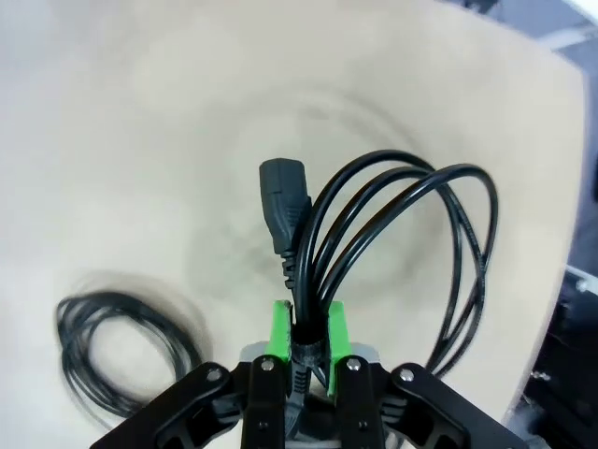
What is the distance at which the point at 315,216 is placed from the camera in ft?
0.48

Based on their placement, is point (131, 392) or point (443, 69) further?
point (131, 392)

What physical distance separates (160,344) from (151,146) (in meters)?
0.16

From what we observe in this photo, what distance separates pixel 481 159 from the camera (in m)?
0.24

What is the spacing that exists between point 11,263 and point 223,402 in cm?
27.9

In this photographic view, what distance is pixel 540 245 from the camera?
27.1 cm

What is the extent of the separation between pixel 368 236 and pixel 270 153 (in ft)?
0.39

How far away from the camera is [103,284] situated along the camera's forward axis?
245 mm

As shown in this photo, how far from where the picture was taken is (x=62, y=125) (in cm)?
21.2

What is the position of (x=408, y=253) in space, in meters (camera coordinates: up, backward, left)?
(-0.018, -0.260, -0.086)

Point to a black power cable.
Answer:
(381, 221)

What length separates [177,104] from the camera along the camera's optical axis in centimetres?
21.8

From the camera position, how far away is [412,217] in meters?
0.25

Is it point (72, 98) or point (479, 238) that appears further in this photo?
point (479, 238)

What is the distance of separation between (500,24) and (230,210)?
0.902 feet

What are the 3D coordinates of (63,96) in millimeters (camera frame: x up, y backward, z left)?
(106, -207, 188)

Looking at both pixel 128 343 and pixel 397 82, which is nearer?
pixel 397 82

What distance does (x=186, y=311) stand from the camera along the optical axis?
10.11 inches
